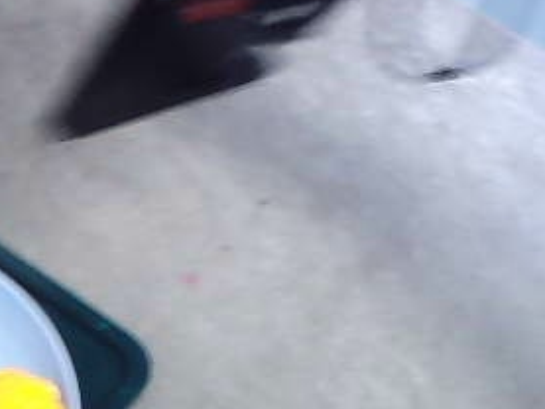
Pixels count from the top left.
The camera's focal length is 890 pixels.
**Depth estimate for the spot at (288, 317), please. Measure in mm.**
Depth: 536 mm.

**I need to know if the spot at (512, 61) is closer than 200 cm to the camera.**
Yes

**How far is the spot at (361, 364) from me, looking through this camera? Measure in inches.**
Looks like 20.8 in.

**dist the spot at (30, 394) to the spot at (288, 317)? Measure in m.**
Looks like 0.190 m.

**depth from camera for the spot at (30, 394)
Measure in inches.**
Estimated at 15.3 in.

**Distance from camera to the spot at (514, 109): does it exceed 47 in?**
No

